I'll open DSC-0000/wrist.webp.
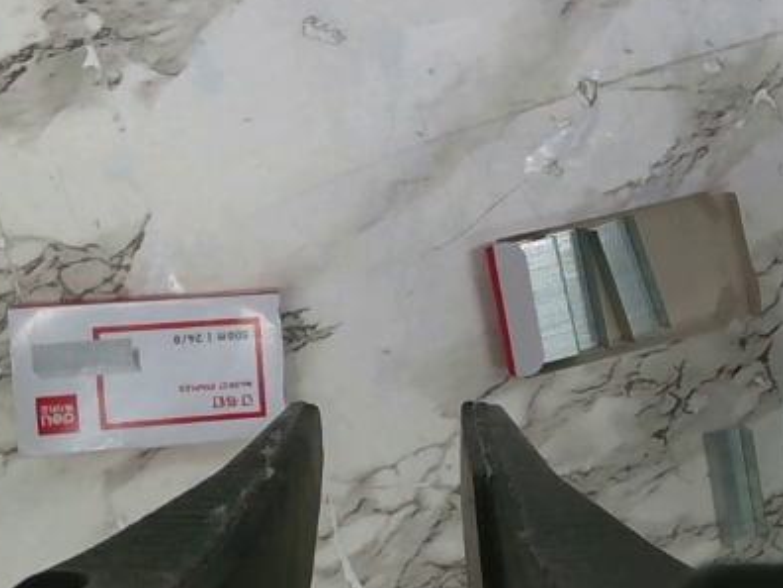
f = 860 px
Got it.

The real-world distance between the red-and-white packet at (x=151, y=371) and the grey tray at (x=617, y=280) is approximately 5.2 inches.
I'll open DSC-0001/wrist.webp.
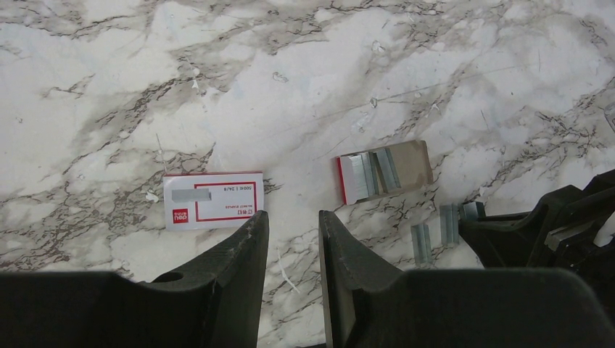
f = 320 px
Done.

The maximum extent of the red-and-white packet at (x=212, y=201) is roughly 2.7 inches.
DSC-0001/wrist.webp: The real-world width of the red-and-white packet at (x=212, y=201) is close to 1.5 inches.
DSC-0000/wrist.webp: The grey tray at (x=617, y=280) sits 9.8 inches from the camera.
